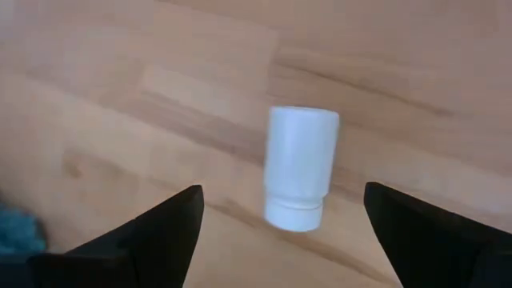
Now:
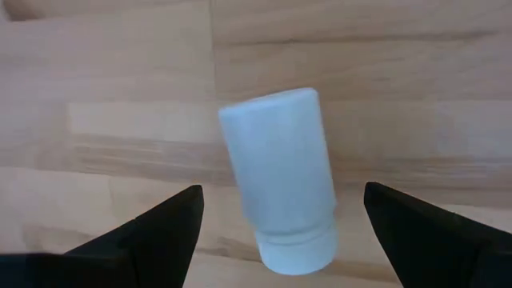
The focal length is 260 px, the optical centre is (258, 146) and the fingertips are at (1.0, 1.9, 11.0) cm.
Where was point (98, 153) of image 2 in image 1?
[156, 109]
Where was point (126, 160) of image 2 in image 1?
[175, 121]
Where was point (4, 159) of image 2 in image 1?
[75, 90]
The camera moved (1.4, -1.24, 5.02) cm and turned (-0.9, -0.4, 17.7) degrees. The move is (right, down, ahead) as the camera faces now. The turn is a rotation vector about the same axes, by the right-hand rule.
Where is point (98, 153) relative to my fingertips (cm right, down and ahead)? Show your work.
In image 1: (156, 109)
Lens distortion: small
With the camera's turn undone = (156, 109) rotated by (0.9, 0.4, -17.7) degrees = (151, 137)
Shift in x = 151 - 98 = 53 px
Pixels from centre = 151 - 258 = -107 px
Depth = (focal length * move right - pixels from centre * move ahead) / shift = (260 * 1.4 - (-107) * 5.02) / 53 = (364 - (-537.14)) / 53 = 901.14 / 53 = 17.0 cm
Right of the camera = (x - centre x) * depth / focal length = (98 - 258) * 17.0 / 260 = -10.5 cm
Down from the camera = (y - centre y) * depth / focal length = (153 - 146) * 17.0 / 260 = 0.5 cm
From the fingertips = (right, down, depth) - fingertips = (-10.5, 0.5, 17.0) - (1.0, 1.9, 11.0) = (-11.5, -1.4, 6.0) cm
Between the fingers? no
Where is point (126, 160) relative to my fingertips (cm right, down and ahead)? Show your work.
In image 1: (175, 121)
Lens distortion: small
With the camera's turn undone = (175, 121) rotated by (0.9, 0.4, -17.7) degrees = (173, 143)
Shift in x = 173 - 126 = 47 px
Pixels from centre = 173 - 258 = -85 px
Depth = (focal length * move right - pixels from centre * move ahead) / shift = (260 * 1.4 - (-85) * 5.02) / 47 = (364 - (-426.7)) / 47 = 790.7 / 47 = 16.8 cm
Right of the camera = (x - centre x) * depth / focal length = (126 - 258) * 16.8 / 260 = -8.5 cm
Down from the camera = (y - centre y) * depth / focal length = (160 - 146) * 16.8 / 260 = 0.9 cm
From the fingertips = (right, down, depth) - fingertips = (-8.5, 0.9, 16.8) - (1.0, 1.9, 11.0) = (-9.5, -1.0, 5.8) cm
Between the fingers? no
